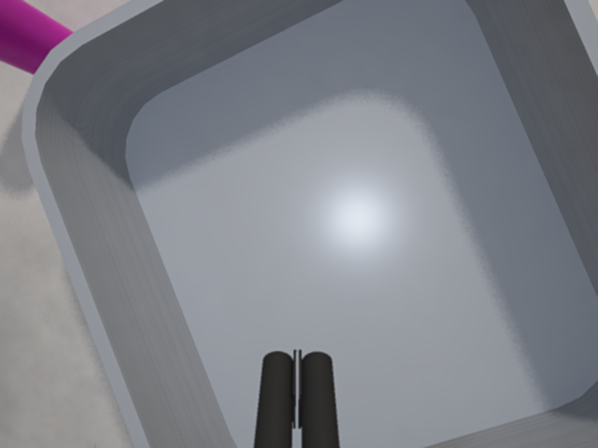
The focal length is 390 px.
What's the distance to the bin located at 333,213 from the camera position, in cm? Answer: 23.1 centimetres
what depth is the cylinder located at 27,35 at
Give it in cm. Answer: 20.7 centimetres
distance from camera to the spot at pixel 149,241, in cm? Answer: 24.5 centimetres
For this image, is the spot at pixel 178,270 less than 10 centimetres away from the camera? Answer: no
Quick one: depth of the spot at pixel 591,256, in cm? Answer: 19.8 centimetres
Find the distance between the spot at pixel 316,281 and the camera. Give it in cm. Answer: 23.4 centimetres
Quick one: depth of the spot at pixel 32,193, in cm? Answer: 26.7 centimetres
